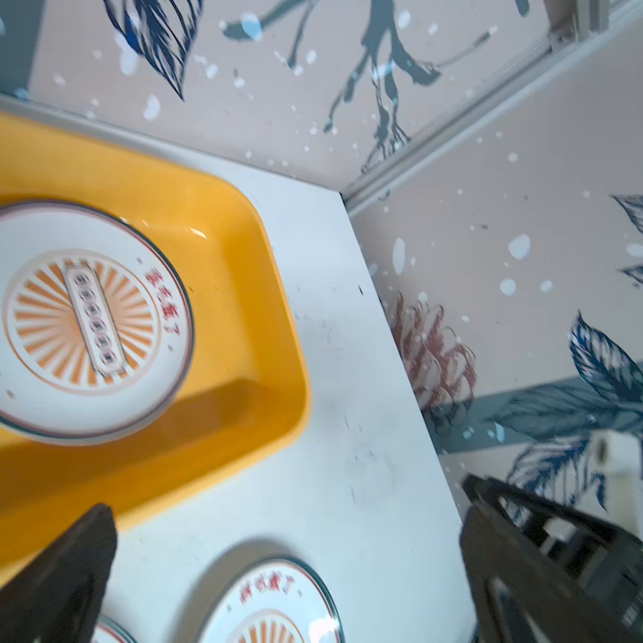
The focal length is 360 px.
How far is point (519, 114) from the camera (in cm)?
57.0
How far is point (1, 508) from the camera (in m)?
0.220
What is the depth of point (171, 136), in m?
0.446
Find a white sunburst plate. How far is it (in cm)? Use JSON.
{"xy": [58, 313], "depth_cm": 26.9}
